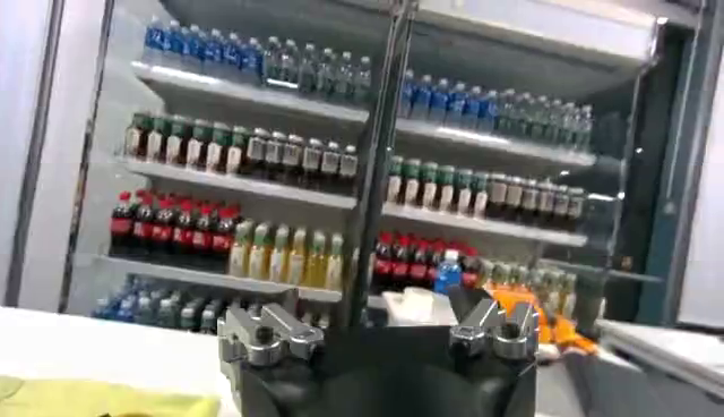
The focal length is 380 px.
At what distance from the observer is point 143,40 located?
55.09 inches

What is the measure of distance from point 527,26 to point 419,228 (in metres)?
0.904

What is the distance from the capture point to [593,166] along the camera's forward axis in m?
1.623

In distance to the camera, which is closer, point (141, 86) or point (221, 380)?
point (221, 380)

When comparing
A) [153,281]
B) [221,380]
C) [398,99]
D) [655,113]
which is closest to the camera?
[221,380]

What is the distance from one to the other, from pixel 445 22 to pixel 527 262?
1.153m

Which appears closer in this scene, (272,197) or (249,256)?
(249,256)

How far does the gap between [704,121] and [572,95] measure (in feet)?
4.474

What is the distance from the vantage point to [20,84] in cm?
184.9

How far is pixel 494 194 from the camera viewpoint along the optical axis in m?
1.538

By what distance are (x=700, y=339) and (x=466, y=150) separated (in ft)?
3.662

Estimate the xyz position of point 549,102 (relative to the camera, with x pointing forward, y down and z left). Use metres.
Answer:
(1.589, -0.482, -0.780)

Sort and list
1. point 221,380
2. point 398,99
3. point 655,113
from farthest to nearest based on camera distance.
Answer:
point 655,113 > point 398,99 > point 221,380

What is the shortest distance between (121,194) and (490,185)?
4.655 feet

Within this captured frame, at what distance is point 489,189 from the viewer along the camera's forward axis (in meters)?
1.541

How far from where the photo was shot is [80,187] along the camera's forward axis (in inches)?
48.27

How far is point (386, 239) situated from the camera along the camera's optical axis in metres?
1.485

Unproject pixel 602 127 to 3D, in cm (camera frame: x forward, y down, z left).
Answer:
(160.4, -38.0, -102.0)

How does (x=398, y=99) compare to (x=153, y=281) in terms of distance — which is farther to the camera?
(x=153, y=281)

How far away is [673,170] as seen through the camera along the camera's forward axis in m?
2.416

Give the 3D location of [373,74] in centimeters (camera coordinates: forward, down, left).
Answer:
(147.7, -55.7, -2.9)

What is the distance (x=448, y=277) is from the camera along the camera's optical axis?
958 mm

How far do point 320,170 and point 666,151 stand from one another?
2.409 metres
